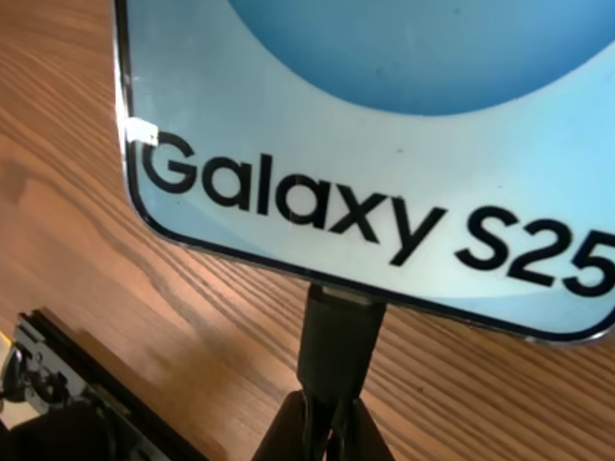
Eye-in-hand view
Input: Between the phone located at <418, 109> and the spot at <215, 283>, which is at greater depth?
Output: the spot at <215, 283>
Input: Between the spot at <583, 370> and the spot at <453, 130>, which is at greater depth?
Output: the spot at <583, 370>
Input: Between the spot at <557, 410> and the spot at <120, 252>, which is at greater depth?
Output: the spot at <120, 252>
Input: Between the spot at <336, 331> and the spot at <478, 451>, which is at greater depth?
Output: the spot at <478, 451>
